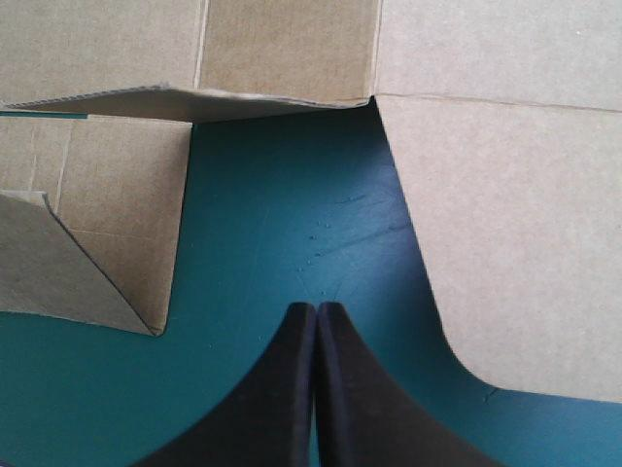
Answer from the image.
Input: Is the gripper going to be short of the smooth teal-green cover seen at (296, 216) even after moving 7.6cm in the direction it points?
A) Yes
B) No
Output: A
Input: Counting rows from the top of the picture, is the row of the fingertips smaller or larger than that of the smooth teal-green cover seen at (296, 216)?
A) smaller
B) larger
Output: B
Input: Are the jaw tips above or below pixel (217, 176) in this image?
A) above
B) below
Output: B
